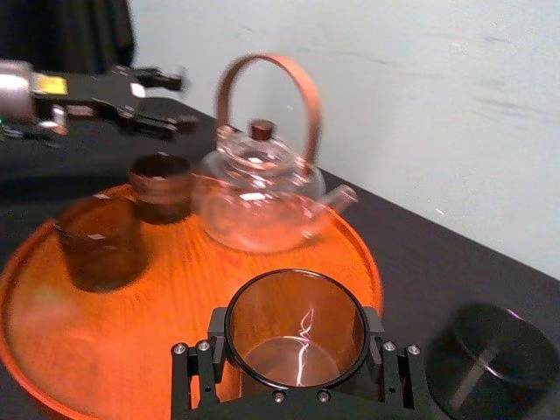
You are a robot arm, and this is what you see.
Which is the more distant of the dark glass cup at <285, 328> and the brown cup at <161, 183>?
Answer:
the brown cup
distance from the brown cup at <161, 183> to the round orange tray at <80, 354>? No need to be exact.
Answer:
about 17 centimetres
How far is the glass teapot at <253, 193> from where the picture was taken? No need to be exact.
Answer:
about 33 centimetres
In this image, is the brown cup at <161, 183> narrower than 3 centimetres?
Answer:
no
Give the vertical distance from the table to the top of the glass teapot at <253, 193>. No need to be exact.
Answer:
about 15 centimetres
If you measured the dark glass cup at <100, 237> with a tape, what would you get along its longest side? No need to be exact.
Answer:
about 9 centimetres
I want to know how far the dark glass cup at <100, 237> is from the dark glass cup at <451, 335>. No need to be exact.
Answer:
about 26 centimetres
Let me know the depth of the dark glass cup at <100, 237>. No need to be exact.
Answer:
about 26 centimetres
